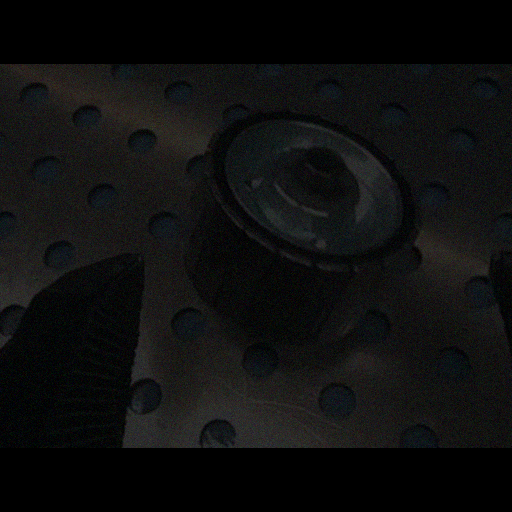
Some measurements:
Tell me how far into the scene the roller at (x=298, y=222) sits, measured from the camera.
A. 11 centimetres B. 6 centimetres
A
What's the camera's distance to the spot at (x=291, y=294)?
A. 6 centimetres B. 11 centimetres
B
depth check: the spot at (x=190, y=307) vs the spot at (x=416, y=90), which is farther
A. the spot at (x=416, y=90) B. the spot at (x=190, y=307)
A
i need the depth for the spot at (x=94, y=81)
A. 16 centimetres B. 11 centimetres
A
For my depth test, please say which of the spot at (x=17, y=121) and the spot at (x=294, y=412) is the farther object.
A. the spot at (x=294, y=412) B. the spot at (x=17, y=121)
B
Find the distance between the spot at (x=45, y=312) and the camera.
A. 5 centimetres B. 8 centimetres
B
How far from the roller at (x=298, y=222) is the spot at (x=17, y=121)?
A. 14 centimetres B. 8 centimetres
B
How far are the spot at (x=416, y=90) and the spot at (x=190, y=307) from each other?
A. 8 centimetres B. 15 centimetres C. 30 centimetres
A
